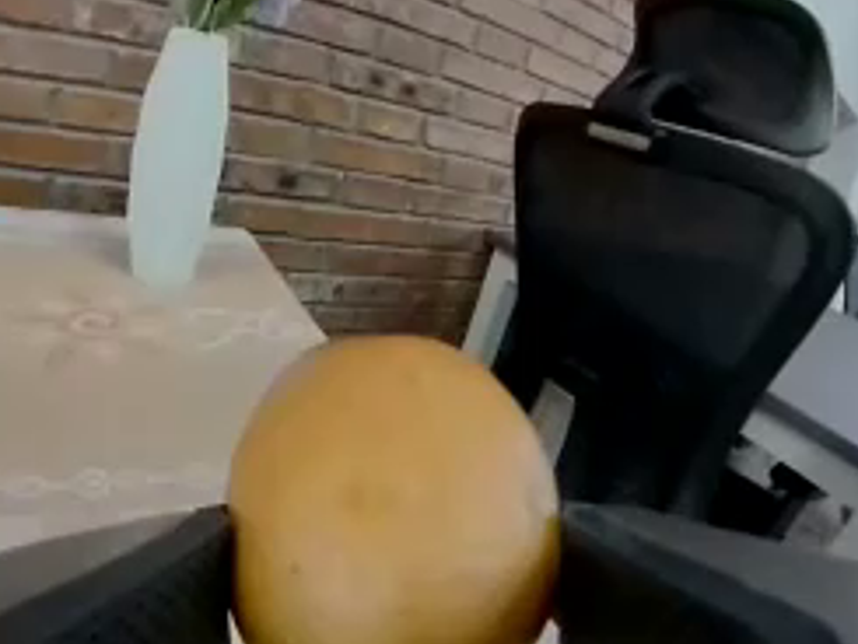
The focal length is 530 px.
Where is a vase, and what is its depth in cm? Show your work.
Position in the image: (176, 155)
Endpoints: (131, 150), (217, 164)
Apparent span = √((217 − 131)² + (164 − 150)²) = 87 px
Real span ≈ 7.0 cm
Distance from the camera = focal length × real span ÷ apparent span = 530 × 7.0 ÷ 87 = 42.6 cm
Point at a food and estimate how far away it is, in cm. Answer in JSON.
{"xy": [386, 477], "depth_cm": 7.7}
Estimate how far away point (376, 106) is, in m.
0.829
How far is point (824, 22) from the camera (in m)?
1.243
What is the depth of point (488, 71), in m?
0.911
